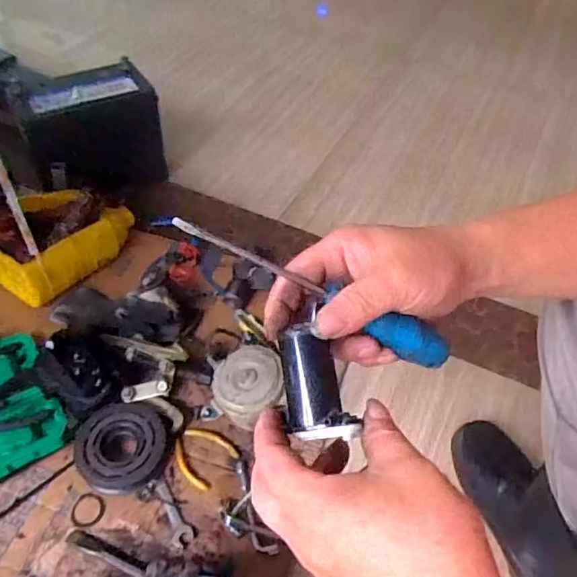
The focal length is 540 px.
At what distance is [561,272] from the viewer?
0.34 metres

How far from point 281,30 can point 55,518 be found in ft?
4.93

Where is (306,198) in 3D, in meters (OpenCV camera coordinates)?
(0.038, -0.185, 1.098)

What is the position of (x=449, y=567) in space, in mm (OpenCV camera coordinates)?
(65, 112, 216)

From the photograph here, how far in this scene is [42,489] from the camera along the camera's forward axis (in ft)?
2.24

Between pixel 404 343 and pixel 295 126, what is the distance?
1.04 metres

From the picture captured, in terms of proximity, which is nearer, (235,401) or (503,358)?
(235,401)

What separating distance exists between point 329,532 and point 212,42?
5.575ft

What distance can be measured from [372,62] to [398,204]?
652mm

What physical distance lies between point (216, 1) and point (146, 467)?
1487 millimetres

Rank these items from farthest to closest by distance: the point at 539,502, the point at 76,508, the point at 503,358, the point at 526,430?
1. the point at 503,358
2. the point at 526,430
3. the point at 76,508
4. the point at 539,502

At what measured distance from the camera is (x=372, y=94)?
4.717 ft

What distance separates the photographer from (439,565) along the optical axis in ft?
0.71

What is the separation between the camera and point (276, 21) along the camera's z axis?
1707 millimetres

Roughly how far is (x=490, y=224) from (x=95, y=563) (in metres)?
0.59

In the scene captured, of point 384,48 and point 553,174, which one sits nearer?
point 553,174

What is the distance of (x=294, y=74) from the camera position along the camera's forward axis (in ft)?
4.79

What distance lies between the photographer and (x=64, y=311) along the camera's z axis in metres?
0.84

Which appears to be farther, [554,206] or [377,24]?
[377,24]

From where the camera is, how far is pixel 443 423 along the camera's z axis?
78.3 cm

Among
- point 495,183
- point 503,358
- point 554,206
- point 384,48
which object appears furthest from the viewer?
point 384,48

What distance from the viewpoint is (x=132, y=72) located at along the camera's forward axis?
0.98 metres

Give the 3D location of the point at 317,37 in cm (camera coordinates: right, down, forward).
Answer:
(9.2, -79.2, 169.2)
